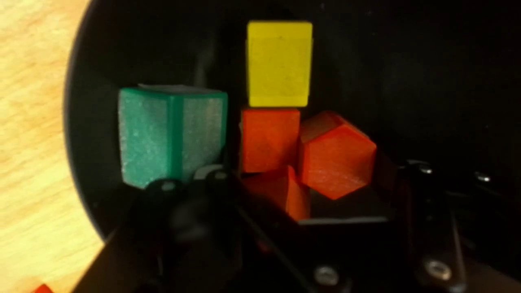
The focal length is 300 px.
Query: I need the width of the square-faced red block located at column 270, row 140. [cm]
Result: Approximately 2.8 cm.
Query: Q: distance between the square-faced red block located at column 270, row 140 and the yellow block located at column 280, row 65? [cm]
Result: Approximately 3.6 cm.
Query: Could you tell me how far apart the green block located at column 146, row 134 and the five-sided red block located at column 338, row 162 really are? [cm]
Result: Approximately 8.8 cm.
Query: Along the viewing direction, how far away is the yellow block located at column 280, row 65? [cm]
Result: Approximately 13.0 cm.
